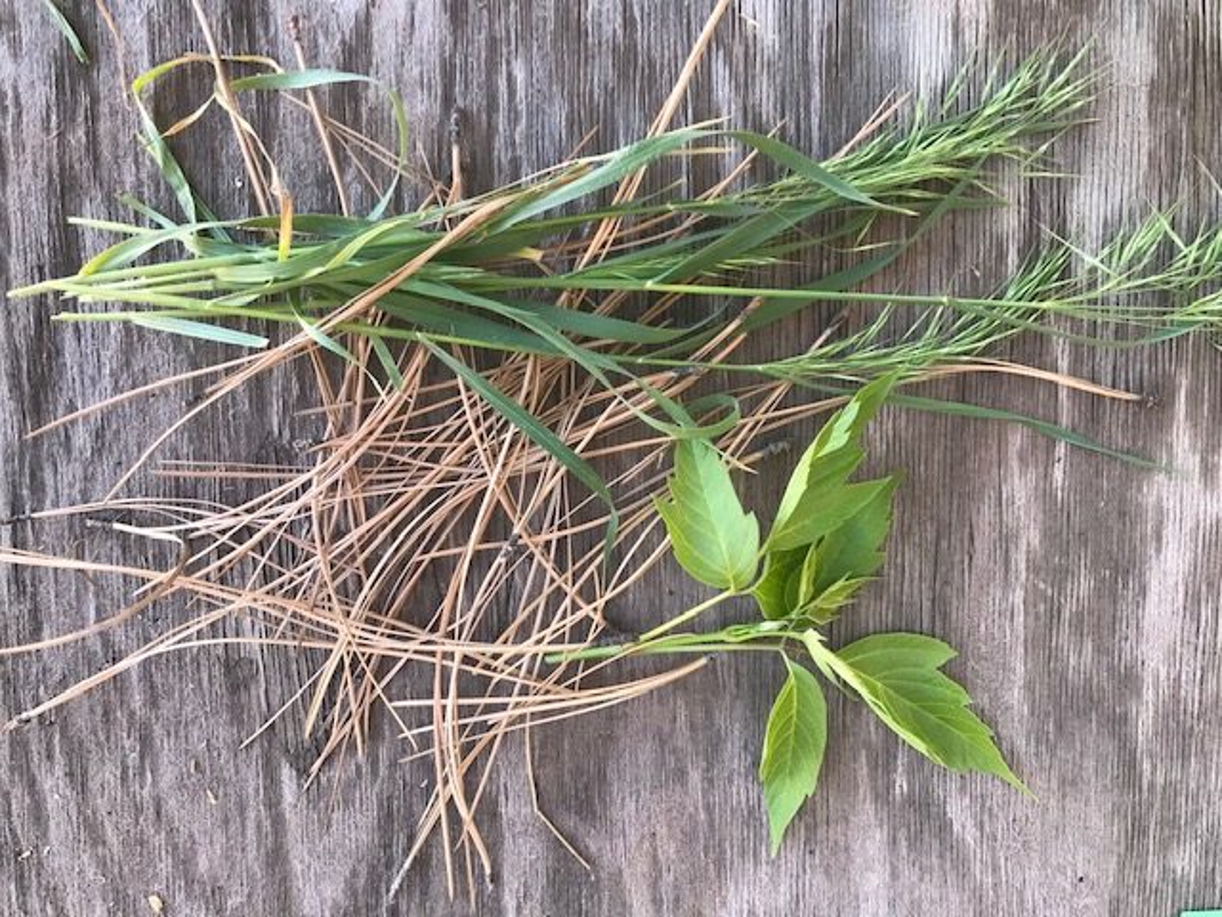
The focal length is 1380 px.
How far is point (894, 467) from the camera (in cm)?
50.6
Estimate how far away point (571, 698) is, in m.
0.50
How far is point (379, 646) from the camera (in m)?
0.50
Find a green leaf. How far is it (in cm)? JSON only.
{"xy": [1028, 425], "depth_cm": 50.0}
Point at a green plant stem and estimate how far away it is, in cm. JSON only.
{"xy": [692, 642], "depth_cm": 48.9}
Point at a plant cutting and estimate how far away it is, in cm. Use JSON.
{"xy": [808, 602], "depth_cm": 48.2}
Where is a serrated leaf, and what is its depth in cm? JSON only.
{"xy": [921, 700], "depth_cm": 48.8}
